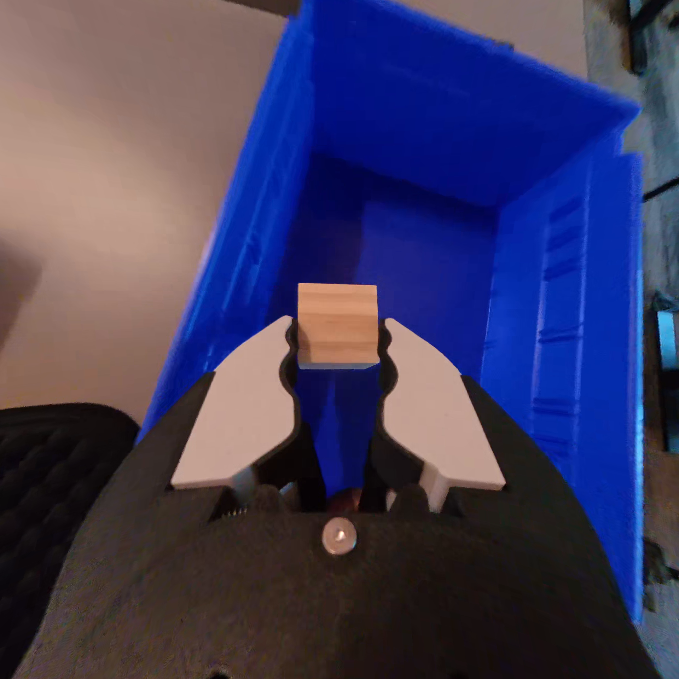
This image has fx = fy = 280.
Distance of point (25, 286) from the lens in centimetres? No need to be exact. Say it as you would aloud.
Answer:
nineteen centimetres
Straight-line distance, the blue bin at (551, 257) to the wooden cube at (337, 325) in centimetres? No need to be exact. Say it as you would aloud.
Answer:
eighteen centimetres
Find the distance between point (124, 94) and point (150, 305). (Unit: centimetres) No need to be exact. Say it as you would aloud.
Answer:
eighteen centimetres
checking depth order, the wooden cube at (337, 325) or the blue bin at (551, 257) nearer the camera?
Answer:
the wooden cube
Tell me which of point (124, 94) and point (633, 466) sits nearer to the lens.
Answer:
point (633, 466)
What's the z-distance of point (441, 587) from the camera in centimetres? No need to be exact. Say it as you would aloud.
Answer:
four centimetres
